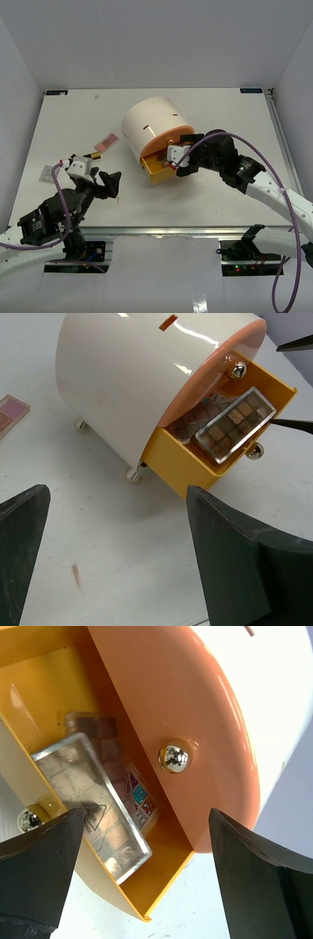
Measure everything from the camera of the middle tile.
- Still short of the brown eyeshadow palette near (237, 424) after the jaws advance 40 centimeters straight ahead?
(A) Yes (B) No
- B
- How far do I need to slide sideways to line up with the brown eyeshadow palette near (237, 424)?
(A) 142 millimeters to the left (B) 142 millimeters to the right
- B
